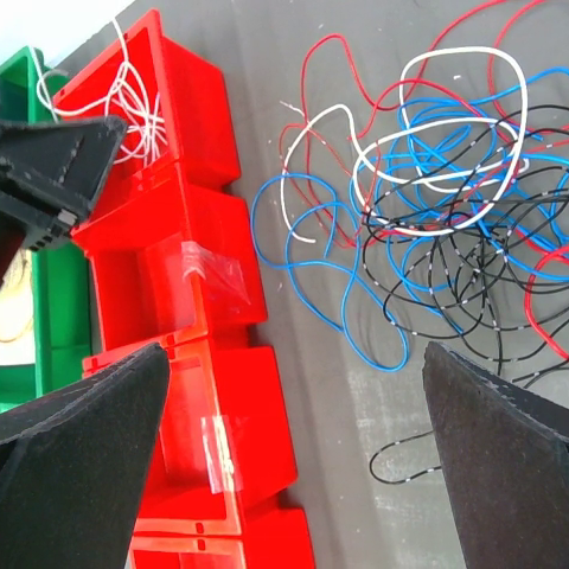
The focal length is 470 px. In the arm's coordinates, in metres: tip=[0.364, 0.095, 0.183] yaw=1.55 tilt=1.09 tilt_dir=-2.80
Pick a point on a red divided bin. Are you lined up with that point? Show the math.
Red divided bin: at (224, 451)
Spot straight below the gripper: (450, 345)
Offset right in the picture ≈ -0.117 m
Offset up in the picture ≈ -0.064 m
Picture right, in the arm's axes = (cos(yaw), sin(yaw)) = (cos(1.55), sin(1.55)) = (0.021, 1.000)
Picture up, in the arm's axes = (-sin(yaw), cos(yaw)) = (-1.000, 0.021)
Move = offset right · picture right + offset up · picture up = -0.117 · (0.021, 1.000) + (-0.064) · (-1.000, 0.021) = (0.062, -0.118) m
Target = tip + move = (0.364, 0.095) + (0.062, -0.118) = (0.426, -0.023) m
Length of the move = √(0.062² + (-0.118)²) = 0.133 m
Lined up (within 0.02 m)? 0.133 ≥ 0.02, so no
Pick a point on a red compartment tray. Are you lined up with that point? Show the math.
Red compartment tray: at (171, 255)
Spot straight below the gripper: (450, 345)
Offset right in the picture ≈ -0.250 m
Offset up in the picture ≈ 0.079 m
Picture right, in the arm's axes = (cos(yaw), sin(yaw)) = (cos(1.55), sin(1.55)) = (0.021, 1.000)
Picture up, in the arm's axes = (-sin(yaw), cos(yaw)) = (-1.000, 0.021)
Move = offset right · picture right + offset up · picture up = -0.250 · (0.021, 1.000) + 0.079 · (-1.000, 0.021) = (-0.084, -0.248) m
Target = tip + move = (0.364, 0.095) + (-0.084, -0.248) = (0.280, -0.153) m
Length of the move = √((-0.084)² + (-0.248)²) = 0.262 m
Lined up (within 0.02 m)? 0.262 ≥ 0.02, so no
